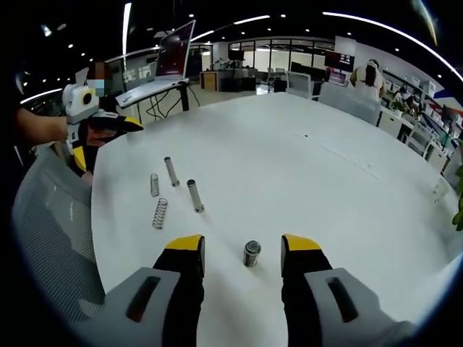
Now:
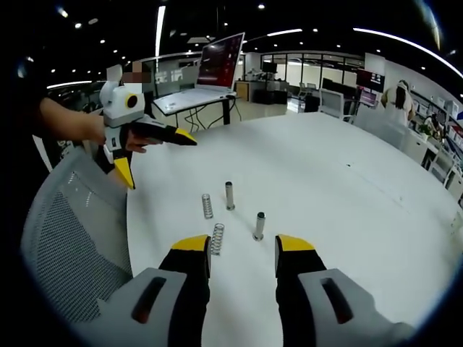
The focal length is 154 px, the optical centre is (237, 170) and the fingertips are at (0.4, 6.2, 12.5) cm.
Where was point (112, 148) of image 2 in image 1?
[72, 141]
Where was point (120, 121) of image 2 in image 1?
[79, 117]
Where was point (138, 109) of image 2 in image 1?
[93, 105]
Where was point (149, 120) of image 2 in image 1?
[103, 113]
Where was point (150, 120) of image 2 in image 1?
[104, 113]
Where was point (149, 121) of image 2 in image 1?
[103, 115]
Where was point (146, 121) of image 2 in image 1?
[101, 114]
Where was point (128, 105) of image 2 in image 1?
[84, 102]
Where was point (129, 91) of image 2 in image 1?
[85, 90]
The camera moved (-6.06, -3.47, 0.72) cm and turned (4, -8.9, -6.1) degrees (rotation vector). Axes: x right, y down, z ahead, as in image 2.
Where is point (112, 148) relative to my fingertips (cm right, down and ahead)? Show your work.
Same point in image 1: (72, 141)
Lens distortion: too large to triangulate
Depth by eye ≈ 16.5 cm
Right of the camera ≈ -18.1 cm
Down from the camera ≈ -3.2 cm
From the fingertips = (right, down, depth) − fingertips = (-18.1, -3.2, 16.5) − (0.4, 6.2, 12.5) = (-18.5, -9.4, 4.0) cm
Is that point where the fingertips would close? no
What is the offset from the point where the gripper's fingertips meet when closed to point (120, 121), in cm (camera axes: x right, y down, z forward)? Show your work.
Same point in image 1: (79, 117)
Lens distortion: too large to triangulate
Depth by eye ≈ 19.1 cm
Right of the camera ≈ -19.6 cm
Down from the camera ≈ -8.3 cm
From the fingertips = (right, down, depth) − fingertips = (-19.6, -8.3, 19.1) − (0.4, 6.2, 12.5) = (-20.0, -14.5, 6.6) cm
Is that point where the fingertips would close? no
